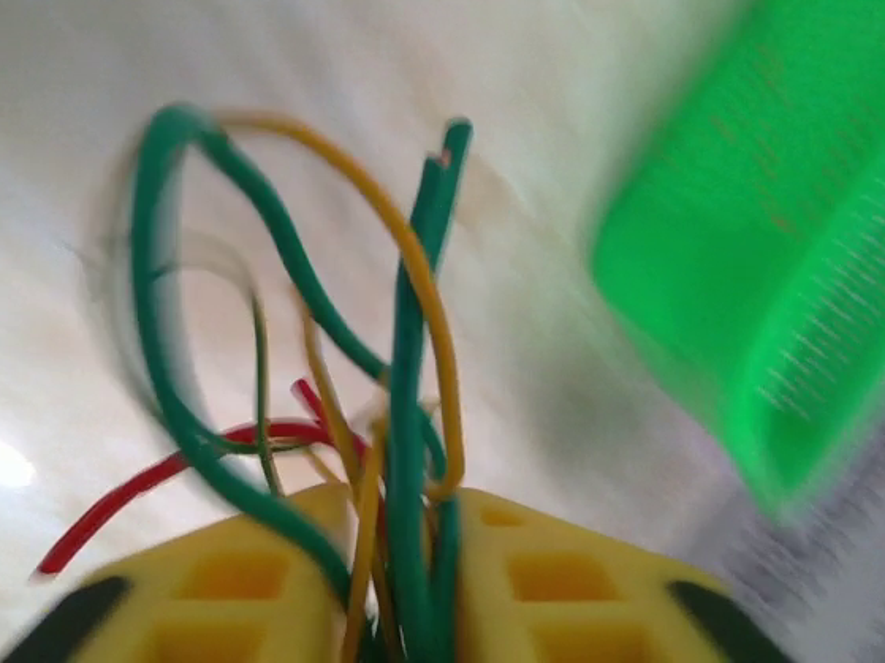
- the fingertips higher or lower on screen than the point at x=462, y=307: lower
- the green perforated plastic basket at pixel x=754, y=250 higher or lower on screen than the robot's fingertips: higher
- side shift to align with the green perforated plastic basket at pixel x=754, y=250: right: 12 cm
